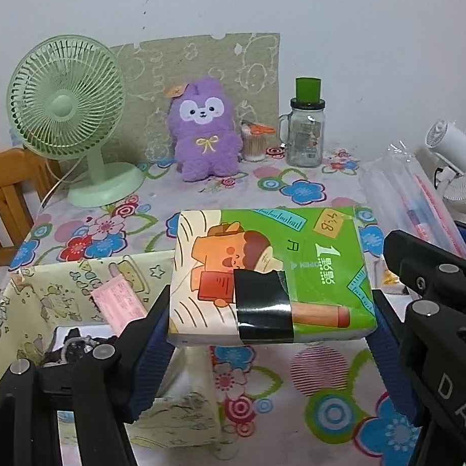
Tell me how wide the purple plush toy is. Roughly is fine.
13 centimeters
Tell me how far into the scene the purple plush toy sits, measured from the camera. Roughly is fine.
59 centimeters
